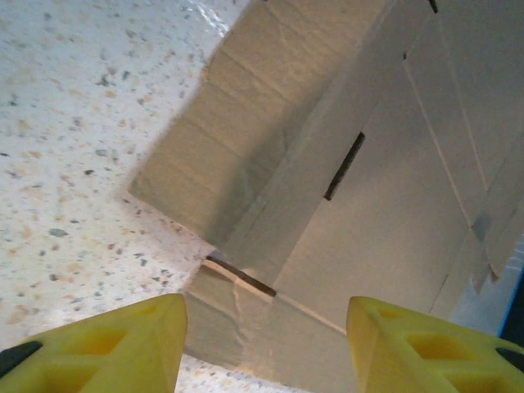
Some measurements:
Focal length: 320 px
<question>Please find the distance between the paper box near (246, 319) and the gripper's fingertips. (in centimeters)</question>
<answer>5.3 centimeters</answer>
